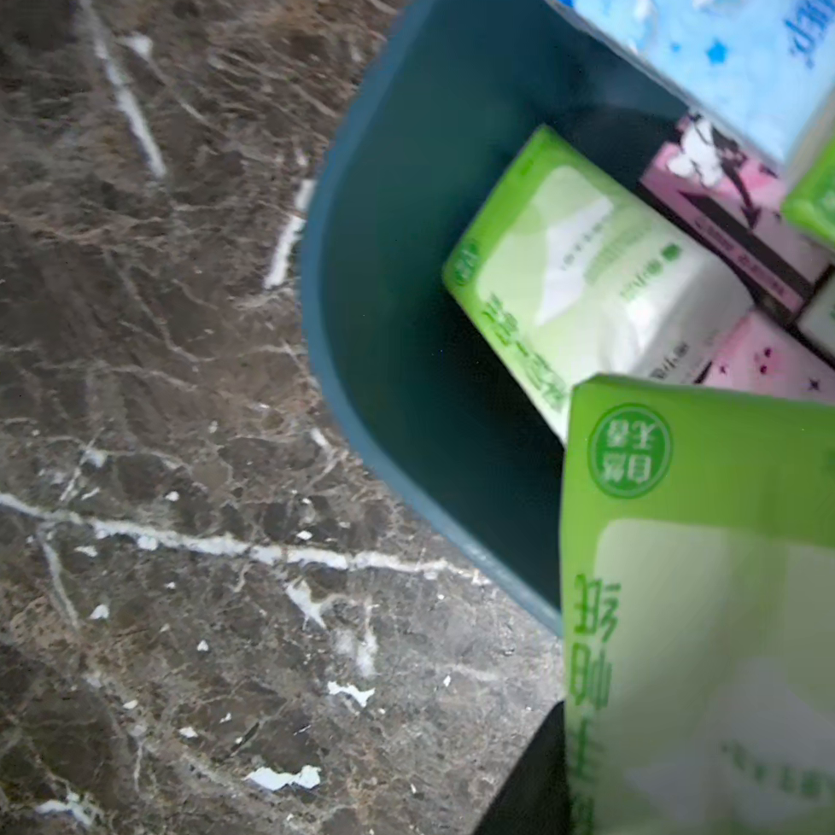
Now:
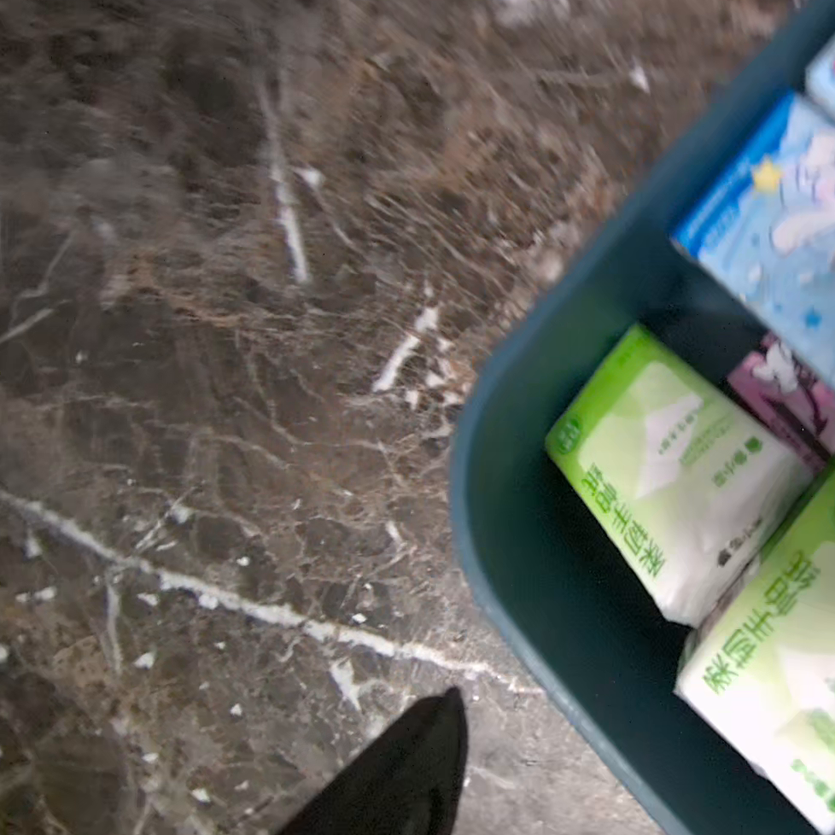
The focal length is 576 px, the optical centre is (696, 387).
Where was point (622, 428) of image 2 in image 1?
[522, 246]
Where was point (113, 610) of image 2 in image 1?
[55, 567]
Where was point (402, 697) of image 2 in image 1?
[365, 607]
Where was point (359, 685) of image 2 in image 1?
[319, 602]
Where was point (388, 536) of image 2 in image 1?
[315, 445]
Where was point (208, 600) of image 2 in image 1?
[147, 542]
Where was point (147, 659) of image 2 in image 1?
[102, 611]
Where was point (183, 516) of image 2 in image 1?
[99, 459]
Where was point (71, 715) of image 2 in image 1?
[43, 675]
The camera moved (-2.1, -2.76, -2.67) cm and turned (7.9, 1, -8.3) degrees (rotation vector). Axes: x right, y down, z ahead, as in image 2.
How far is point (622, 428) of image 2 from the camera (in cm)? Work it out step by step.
Same point in image 1: (522, 246)
Lens distortion: small, but non-square pixels can throw off triangulation
Estimated depth: about 16.9 cm
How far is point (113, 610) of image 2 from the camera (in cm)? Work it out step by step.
Same point in image 1: (55, 567)
Lens distortion: small, but non-square pixels can throw off triangulation
Estimated depth: about 23.5 cm
